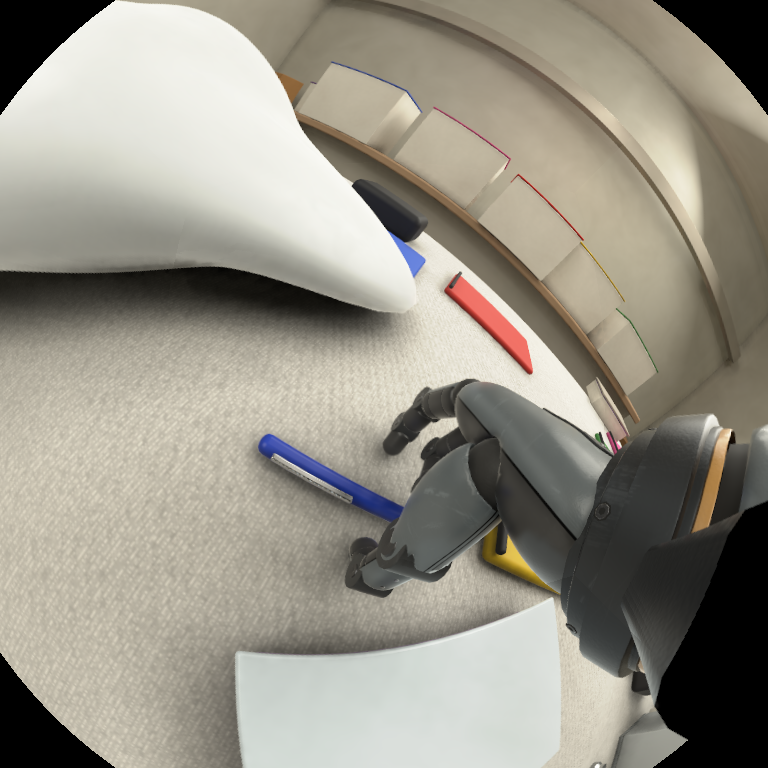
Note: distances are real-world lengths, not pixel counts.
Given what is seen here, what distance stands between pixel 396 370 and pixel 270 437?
147 millimetres

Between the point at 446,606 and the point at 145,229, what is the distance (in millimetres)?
279

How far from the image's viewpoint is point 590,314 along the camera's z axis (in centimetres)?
104.0

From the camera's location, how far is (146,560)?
7.6 cm

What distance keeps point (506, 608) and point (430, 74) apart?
7.908 ft

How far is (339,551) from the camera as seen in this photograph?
13.6cm

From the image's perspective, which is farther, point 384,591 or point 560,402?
point 560,402

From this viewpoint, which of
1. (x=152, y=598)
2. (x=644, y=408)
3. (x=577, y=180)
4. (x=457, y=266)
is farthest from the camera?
(x=644, y=408)

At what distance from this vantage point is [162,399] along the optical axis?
0.12 metres

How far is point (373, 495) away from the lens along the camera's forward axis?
159 mm

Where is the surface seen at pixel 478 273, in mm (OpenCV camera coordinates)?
(432, -505, 1175)

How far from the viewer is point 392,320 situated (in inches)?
12.50

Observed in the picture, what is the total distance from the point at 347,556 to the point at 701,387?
320.4 cm

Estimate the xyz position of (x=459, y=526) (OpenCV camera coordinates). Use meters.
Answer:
(0.023, 0.044, 0.078)

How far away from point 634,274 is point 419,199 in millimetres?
1648

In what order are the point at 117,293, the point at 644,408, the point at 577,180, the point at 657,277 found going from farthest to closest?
the point at 644,408 > the point at 657,277 > the point at 577,180 > the point at 117,293

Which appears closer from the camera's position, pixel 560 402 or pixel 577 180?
pixel 560 402

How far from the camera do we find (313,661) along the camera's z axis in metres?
0.07

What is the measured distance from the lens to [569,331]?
115.9 cm

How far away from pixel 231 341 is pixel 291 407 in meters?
0.07

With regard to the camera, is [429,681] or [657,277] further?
[657,277]

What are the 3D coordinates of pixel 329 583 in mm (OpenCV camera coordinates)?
(-29, 105, 121)

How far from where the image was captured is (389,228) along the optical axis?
0.53 metres
